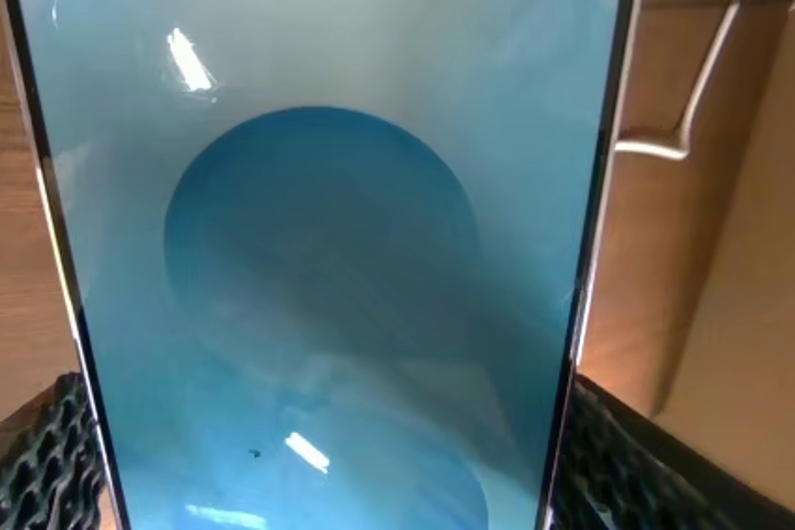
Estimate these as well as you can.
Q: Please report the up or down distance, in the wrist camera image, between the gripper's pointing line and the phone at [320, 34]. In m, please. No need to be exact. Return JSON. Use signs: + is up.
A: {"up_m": 0.06}
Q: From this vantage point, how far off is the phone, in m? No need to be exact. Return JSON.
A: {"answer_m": 0.07}
